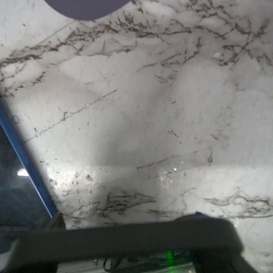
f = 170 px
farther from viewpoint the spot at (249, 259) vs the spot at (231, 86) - the spot at (249, 259)
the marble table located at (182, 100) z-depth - 12cm
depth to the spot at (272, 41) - 11cm
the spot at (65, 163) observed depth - 13cm
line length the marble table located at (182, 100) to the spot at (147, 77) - 3cm
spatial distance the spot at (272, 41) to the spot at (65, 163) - 17cm
